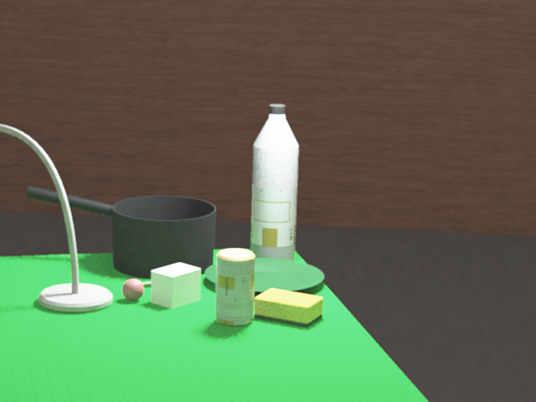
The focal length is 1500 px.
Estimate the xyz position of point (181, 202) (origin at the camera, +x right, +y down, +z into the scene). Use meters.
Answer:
(-0.172, 0.002, 2.970)

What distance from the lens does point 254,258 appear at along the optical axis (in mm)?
2545

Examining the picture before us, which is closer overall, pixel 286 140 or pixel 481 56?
pixel 286 140

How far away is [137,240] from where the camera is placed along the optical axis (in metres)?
2.801

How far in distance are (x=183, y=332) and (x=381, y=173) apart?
11.663 ft

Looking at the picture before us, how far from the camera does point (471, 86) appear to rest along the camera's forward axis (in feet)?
19.345

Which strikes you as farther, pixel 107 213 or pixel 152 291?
pixel 107 213

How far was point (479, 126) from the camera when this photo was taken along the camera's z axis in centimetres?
593.1

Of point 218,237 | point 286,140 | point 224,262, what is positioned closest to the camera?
point 224,262

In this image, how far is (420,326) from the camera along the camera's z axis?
4851mm

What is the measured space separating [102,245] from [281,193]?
287.5 centimetres

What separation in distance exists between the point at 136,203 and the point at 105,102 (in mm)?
3113

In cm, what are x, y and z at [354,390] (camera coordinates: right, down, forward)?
(13.2, 28.8, 227.5)

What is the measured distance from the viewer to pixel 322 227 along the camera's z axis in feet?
19.835

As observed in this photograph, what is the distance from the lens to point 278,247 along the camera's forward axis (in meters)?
2.910

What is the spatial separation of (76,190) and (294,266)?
3344mm

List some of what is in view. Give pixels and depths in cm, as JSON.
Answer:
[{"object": "block", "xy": [175, 286], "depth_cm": 263.6}, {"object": "bottle", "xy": [275, 188], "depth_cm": 288.1}]

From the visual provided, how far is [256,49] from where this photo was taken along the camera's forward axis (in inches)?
233.16
